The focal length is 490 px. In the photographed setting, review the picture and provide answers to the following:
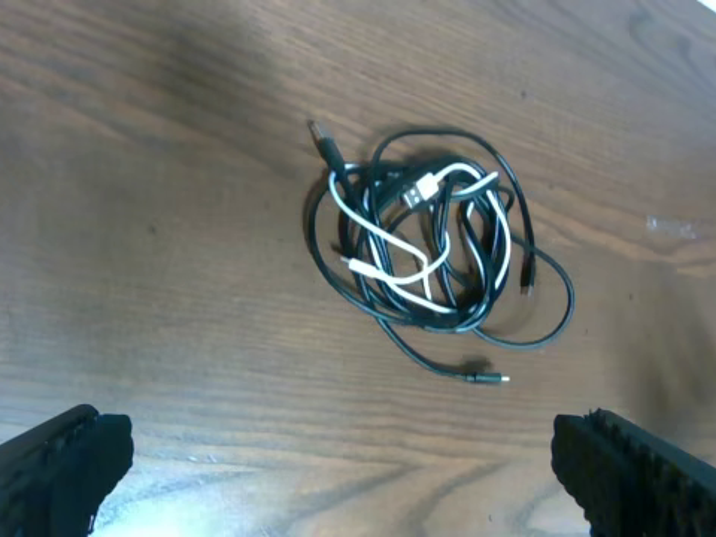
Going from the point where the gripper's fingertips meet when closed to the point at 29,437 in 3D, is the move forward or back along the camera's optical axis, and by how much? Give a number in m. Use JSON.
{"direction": "back", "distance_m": 0.022}

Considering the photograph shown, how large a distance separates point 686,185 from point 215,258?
509 millimetres

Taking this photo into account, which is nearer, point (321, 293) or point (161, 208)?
point (161, 208)

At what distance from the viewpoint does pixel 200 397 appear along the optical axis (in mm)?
270

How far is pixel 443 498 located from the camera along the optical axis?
0.336 metres

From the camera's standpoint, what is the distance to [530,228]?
0.401m

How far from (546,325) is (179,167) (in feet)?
1.006

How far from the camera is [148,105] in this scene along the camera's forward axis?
0.277 m

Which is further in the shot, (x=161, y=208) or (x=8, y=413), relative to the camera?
(x=161, y=208)

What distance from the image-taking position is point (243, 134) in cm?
30.2

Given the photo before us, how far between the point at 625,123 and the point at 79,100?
48.3 cm

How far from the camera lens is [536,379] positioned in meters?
0.390

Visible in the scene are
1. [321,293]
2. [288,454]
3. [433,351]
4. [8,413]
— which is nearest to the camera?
[8,413]

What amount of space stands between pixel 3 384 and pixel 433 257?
0.269 metres

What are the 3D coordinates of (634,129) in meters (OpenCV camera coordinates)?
(0.281, -0.142, 0.496)

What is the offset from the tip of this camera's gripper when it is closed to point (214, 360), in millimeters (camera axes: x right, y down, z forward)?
(-80, 19, 181)

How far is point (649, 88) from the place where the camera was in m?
0.518

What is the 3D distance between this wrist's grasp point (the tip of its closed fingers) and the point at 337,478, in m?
0.229

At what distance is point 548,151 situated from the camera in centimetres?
43.0

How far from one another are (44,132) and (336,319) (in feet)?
0.643

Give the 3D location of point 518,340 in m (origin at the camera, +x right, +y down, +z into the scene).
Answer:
(0.127, 0.057, 0.387)

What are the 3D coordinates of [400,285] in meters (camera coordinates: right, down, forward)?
(0.030, 0.012, 0.342)

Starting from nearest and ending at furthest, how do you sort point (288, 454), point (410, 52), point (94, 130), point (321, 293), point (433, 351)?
point (94, 130)
point (288, 454)
point (321, 293)
point (433, 351)
point (410, 52)

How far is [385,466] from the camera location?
0.319 m

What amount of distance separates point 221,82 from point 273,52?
0.145 feet

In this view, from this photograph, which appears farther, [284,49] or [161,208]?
[284,49]

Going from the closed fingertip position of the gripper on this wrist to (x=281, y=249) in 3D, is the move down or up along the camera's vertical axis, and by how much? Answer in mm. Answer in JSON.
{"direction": "up", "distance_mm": 46}
